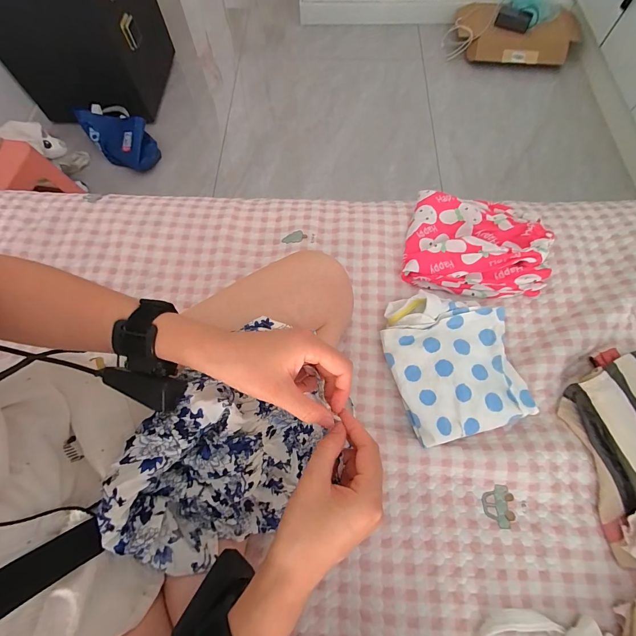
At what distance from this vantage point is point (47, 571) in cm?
25.8

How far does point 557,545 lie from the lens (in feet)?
1.271

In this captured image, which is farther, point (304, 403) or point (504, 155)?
point (504, 155)

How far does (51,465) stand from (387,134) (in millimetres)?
1407

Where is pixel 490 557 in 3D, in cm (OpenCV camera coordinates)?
(20.1, 27.8, 38.2)

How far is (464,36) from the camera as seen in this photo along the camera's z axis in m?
1.437

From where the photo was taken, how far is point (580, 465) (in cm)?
40.9

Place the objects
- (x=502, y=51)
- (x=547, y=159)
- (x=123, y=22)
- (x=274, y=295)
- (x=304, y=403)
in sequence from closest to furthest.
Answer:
1. (x=304, y=403)
2. (x=274, y=295)
3. (x=123, y=22)
4. (x=547, y=159)
5. (x=502, y=51)

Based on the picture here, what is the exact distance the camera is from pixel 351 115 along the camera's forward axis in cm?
136.4

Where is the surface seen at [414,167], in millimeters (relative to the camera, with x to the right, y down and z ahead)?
(359, -561, 1228)

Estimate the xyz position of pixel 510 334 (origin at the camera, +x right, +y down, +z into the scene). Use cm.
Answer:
(28.6, 2.4, 48.7)

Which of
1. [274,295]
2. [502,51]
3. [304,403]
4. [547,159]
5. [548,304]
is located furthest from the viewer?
[502,51]

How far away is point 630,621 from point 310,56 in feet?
6.474

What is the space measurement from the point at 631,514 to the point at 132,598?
0.540 m

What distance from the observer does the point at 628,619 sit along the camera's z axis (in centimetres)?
35.1

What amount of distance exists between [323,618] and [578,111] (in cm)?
190.3

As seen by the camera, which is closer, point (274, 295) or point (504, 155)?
point (274, 295)

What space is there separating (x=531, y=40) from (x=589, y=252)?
4.920 ft

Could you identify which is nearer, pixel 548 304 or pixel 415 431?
pixel 415 431

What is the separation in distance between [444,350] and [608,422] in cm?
20.1

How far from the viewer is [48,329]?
27.9cm

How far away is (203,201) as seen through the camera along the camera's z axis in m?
0.606

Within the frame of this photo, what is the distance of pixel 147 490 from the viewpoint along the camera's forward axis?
1.064 ft
